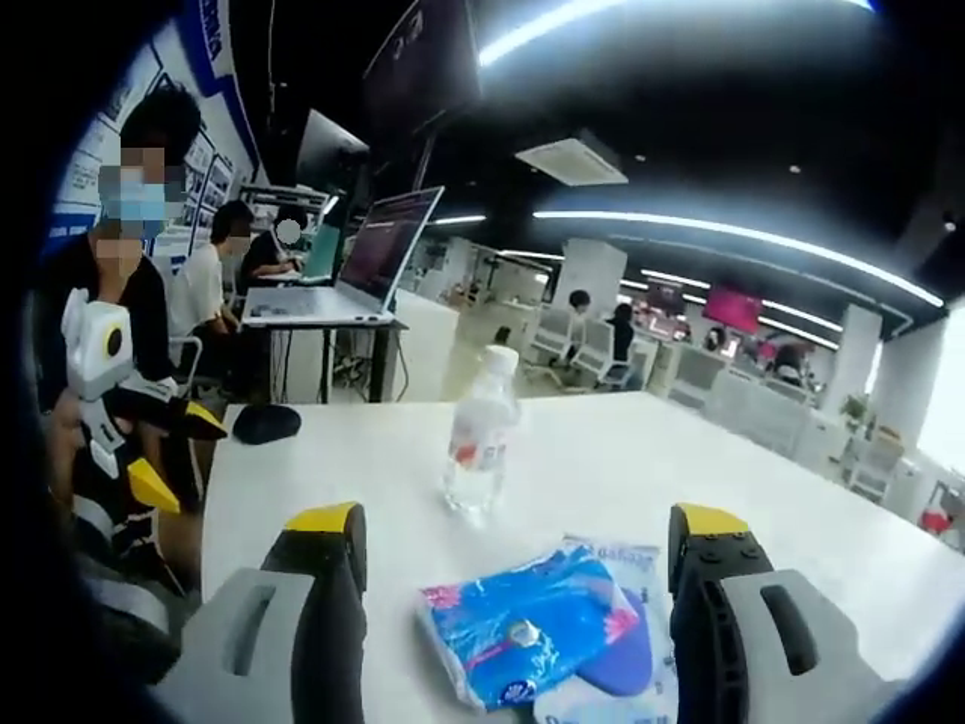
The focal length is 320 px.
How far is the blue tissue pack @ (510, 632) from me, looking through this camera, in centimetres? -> Approximately 13.9 cm
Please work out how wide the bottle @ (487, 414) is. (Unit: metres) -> Approximately 0.054 m
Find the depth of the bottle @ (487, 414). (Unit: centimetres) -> Approximately 28.1 cm
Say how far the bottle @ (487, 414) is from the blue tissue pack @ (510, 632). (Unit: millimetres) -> Approximately 183 mm
